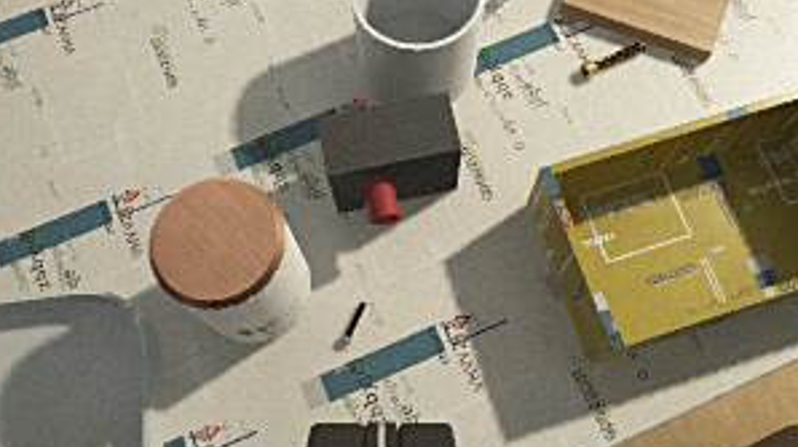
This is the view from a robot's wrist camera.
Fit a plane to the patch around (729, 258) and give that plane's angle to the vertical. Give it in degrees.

90°

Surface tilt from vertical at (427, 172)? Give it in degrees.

0°

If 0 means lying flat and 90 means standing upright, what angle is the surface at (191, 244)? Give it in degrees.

0°

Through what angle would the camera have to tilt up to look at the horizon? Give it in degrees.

72°

